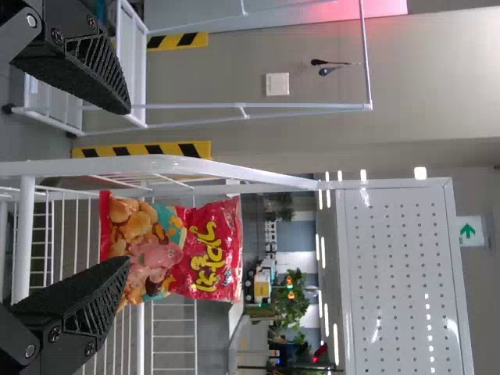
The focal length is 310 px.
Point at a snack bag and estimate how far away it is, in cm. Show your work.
Pixel: (184, 250)
Edge pixels: (101, 249), (241, 249)
Span in the image = 241 - 101 = 140 px
Actual span ≈ 20.9 cm
Distance = focal length · actual span / span in the image = 310 · 20.9 / 140 = 46.3 cm
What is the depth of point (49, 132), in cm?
156.8
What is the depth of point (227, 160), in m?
1.722
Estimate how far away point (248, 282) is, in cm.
814.7
